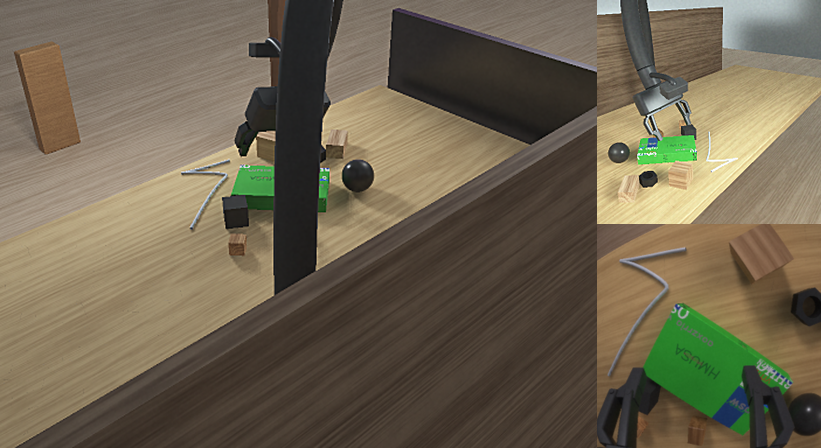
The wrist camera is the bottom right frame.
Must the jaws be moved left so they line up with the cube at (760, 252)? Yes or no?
no

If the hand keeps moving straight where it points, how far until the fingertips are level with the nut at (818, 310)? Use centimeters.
5.9 cm

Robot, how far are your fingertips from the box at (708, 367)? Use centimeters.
5.0 cm

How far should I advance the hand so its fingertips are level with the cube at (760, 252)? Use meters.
0.064 m

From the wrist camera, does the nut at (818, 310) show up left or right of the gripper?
right

